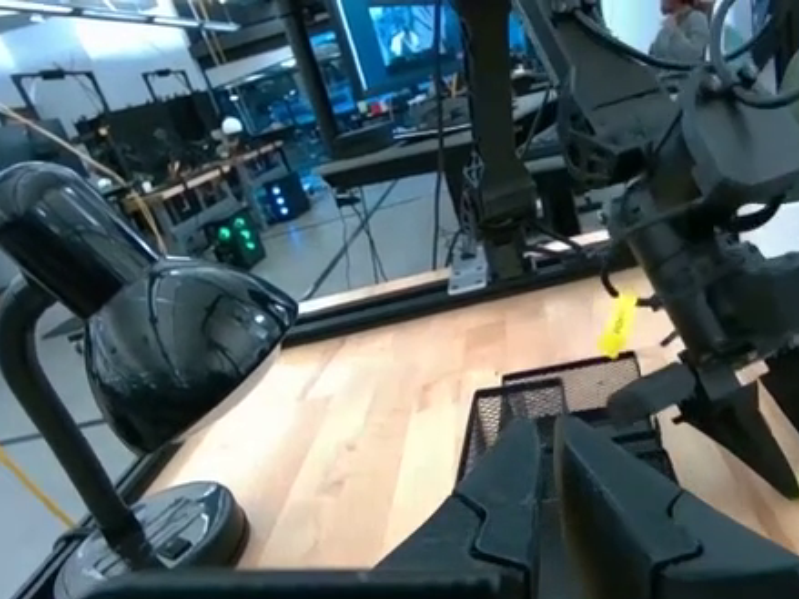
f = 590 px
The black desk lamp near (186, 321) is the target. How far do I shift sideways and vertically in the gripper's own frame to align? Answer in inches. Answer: Go 7.1 in to the left and 2.0 in down.
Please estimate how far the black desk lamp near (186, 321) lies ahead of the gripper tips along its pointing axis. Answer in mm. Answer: Approximately 218 mm.
